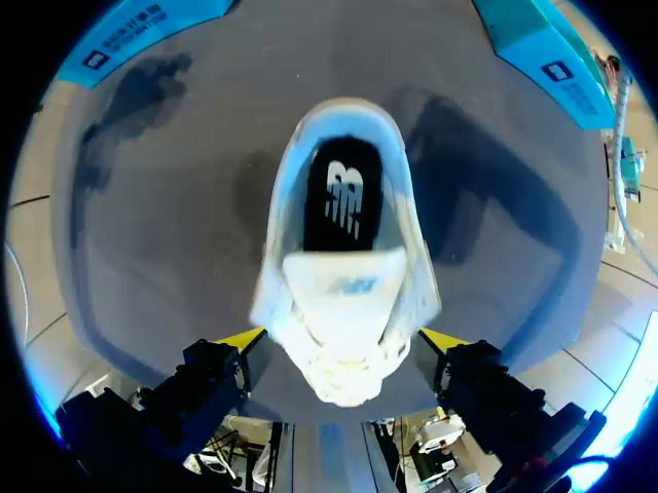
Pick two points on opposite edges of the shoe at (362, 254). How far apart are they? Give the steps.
Real size ~ 9.5 cm
Edge pixels: (266, 237), (431, 267)
Size in pixels = sqrt((431 - 266)**2 + (267 - 237)**2) = 168 px
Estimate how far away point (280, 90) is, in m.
0.17
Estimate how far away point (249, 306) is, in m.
0.22
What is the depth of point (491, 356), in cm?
6.1
